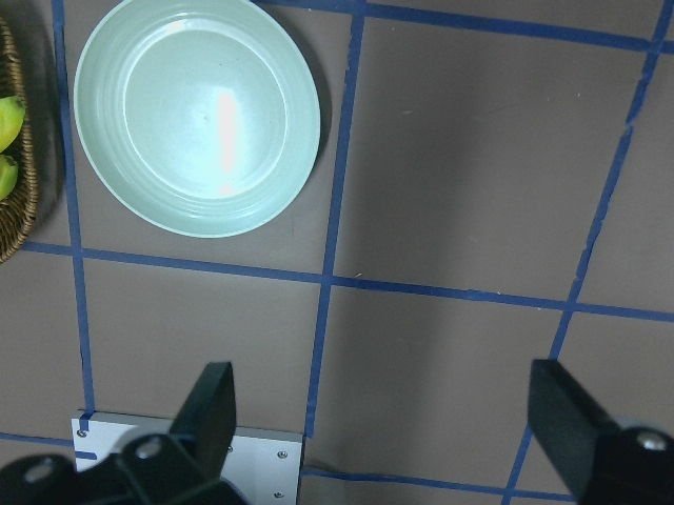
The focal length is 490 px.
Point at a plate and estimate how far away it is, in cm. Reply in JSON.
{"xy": [197, 116], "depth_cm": 41.0}
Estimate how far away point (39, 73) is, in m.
0.41
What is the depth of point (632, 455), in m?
0.10
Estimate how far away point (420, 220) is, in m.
0.45
